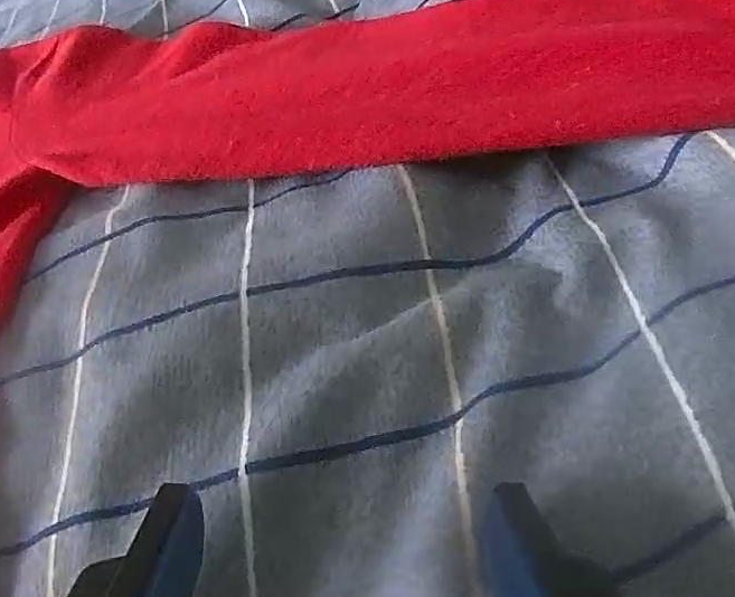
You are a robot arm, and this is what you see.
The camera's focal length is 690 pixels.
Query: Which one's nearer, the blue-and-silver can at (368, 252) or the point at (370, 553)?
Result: Not in the image
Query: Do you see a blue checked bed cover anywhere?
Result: Yes
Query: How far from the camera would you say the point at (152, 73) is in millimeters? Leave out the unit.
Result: 304
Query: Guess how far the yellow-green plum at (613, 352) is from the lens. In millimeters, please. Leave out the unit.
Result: Yellow-green plum not visible
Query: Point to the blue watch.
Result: Not in view
